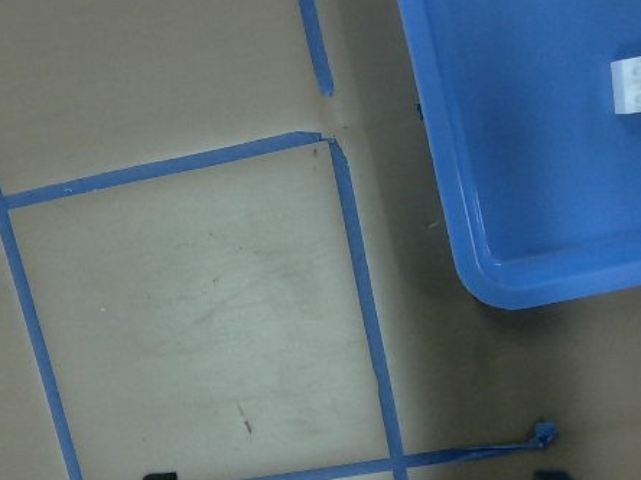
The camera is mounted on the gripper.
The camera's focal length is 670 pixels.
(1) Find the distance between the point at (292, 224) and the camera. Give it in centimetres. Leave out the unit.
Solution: 45.4
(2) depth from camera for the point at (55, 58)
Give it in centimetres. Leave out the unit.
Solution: 44.7
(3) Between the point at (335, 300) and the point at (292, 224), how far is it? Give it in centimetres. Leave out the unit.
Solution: 6.1
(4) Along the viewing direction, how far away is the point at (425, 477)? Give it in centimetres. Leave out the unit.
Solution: 47.9
